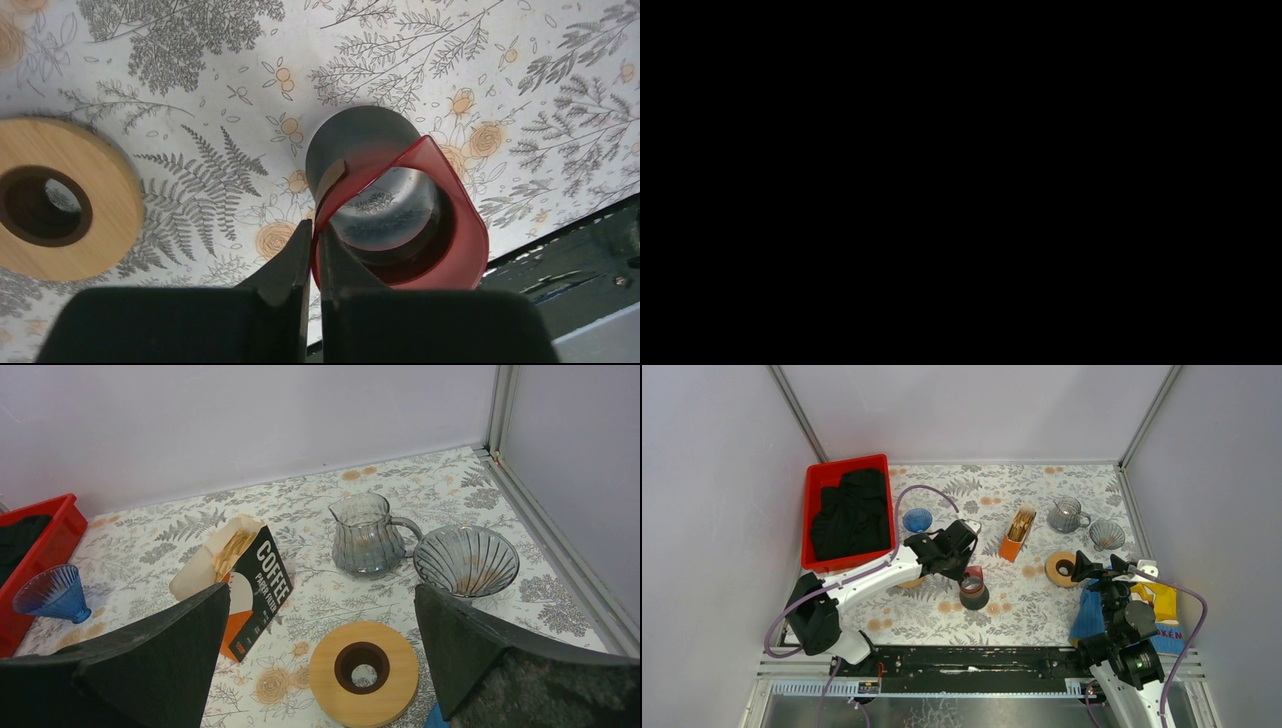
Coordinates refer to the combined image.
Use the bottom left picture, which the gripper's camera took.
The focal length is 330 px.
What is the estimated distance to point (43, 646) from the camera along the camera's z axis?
51.5 cm

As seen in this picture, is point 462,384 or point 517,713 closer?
point 517,713

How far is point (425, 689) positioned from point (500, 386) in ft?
1.870

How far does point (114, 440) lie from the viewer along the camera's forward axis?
0.693 metres

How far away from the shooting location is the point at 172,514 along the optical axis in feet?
2.384

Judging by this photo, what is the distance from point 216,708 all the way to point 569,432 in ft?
1.984

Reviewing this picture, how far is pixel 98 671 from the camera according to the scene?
0.209 ft

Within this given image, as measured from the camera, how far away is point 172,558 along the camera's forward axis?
0.611m

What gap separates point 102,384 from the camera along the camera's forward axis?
2.014 ft

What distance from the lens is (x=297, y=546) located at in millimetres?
563

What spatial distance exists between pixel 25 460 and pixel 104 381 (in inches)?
11.83

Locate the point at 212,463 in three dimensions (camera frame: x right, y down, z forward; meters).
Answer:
(-0.250, -0.195, 0.729)

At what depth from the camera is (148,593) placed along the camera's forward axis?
1.825 ft

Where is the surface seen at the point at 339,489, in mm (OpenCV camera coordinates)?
(32, -121, 659)

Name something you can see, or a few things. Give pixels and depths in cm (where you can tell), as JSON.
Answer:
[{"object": "coffee filters", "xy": [226, 550], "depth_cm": 41.4}, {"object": "glass dripper", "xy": [465, 561]}, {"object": "wooden ring", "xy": [364, 671]}, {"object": "blue dripper", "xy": [52, 591], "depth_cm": 52.1}]

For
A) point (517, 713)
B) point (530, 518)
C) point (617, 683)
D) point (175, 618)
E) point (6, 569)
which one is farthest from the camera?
point (6, 569)

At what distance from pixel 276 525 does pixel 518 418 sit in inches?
19.26

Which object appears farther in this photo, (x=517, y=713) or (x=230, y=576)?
(x=230, y=576)
